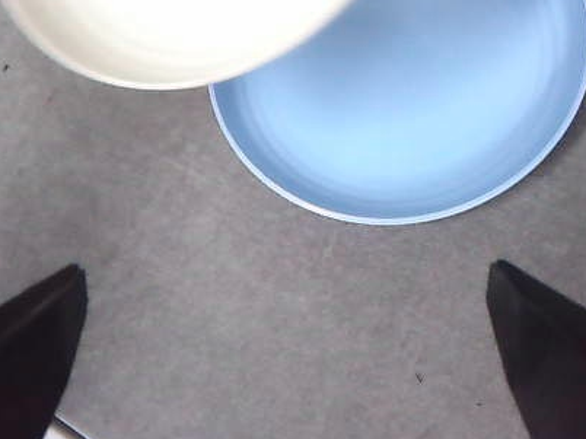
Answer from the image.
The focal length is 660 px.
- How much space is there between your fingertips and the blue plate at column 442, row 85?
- 0.247 m, roughly.
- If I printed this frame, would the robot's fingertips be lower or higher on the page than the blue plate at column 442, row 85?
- In the frame, the robot's fingertips appear lower than the blue plate at column 442, row 85.
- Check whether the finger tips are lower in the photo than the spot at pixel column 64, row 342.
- No.
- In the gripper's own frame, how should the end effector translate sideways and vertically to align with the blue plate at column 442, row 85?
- It's 0.082 m right and 0.034 m down in the gripper's frame.
